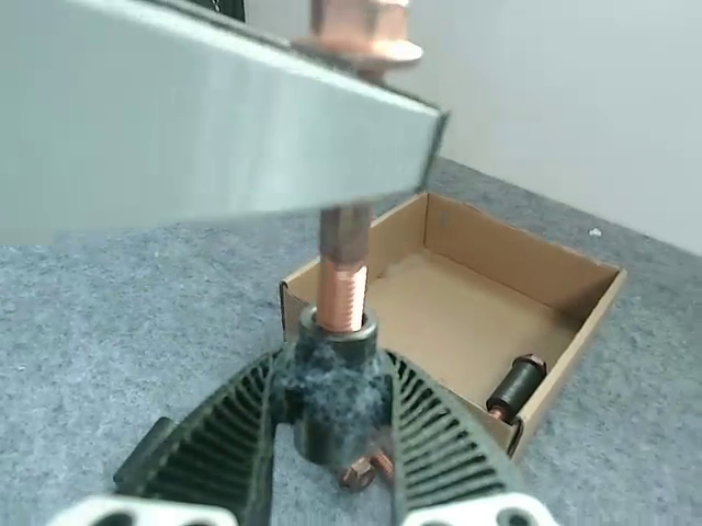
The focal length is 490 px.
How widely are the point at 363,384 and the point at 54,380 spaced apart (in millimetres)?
258

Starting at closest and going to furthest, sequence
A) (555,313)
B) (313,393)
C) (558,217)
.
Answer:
(313,393) < (555,313) < (558,217)

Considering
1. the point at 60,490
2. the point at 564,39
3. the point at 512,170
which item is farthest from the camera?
the point at 512,170

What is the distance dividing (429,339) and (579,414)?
0.10 metres

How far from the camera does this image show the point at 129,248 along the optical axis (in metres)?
0.40

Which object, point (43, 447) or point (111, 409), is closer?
point (43, 447)

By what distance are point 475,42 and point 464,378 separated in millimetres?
339

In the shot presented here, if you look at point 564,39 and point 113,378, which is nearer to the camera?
point 113,378

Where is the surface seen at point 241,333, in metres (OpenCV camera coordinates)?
(-0.079, 0.046, 0.324)

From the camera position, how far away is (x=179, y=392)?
28.3 centimetres

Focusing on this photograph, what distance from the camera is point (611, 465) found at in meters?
0.26

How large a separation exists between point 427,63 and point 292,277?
340mm

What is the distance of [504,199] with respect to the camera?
0.48 meters

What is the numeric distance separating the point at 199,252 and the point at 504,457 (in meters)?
0.35

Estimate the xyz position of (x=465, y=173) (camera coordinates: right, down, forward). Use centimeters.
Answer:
(11.0, -9.6, 53.0)

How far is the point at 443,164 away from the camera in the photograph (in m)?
0.54

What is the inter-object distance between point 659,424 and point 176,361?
0.28 meters

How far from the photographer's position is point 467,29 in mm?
479

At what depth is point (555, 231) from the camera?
1.451 feet

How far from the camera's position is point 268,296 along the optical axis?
0.36 m

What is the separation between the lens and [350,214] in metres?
0.10

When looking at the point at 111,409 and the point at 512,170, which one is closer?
the point at 111,409

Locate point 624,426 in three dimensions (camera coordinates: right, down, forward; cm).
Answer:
(14.6, 9.1, 27.7)
